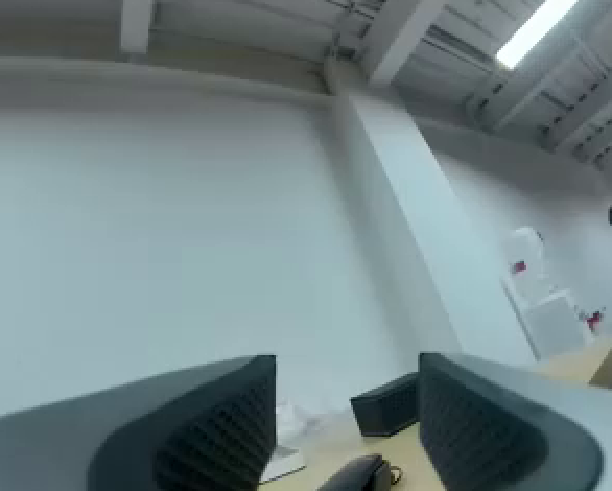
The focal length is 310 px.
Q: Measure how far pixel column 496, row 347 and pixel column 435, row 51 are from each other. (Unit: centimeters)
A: 234.7
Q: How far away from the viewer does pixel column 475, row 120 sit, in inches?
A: 113.2
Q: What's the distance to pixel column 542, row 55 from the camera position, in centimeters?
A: 227.3
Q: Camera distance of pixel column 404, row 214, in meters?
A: 1.415
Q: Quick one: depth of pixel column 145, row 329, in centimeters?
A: 113.3
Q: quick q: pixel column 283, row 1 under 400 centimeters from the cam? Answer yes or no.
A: yes
